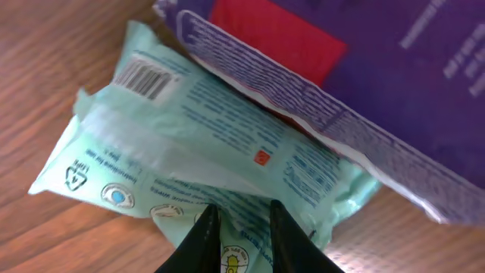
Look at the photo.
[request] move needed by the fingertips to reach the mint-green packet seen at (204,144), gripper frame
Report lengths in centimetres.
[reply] left 1.4, up 2.7 and forward 1.5
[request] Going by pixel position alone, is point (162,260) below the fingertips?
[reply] yes
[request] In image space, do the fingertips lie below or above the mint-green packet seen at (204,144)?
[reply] below
